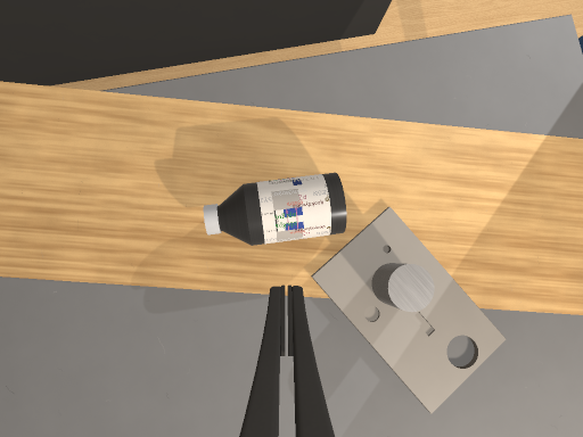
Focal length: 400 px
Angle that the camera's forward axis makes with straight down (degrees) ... 7
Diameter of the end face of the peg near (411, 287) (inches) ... 1.8
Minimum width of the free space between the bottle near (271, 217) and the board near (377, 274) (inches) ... 0.8
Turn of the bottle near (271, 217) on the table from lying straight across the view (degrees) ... 8
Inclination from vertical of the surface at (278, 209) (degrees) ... 85
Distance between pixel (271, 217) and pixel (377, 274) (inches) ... 5.2
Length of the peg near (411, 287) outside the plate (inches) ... 2.2
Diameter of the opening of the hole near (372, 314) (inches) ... 0.7
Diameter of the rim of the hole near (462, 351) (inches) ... 1.4
